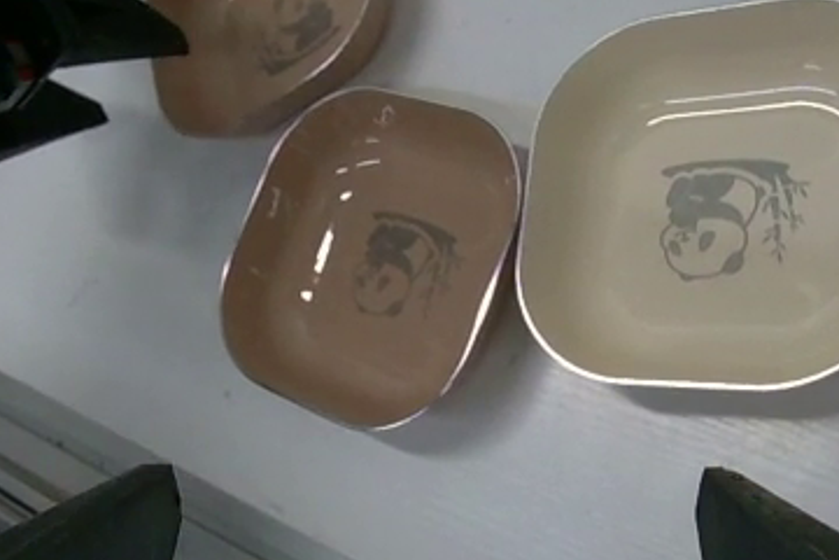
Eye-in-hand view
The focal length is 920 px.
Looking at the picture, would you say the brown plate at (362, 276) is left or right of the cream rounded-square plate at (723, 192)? left
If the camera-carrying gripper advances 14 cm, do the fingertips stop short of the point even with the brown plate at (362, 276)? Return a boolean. True
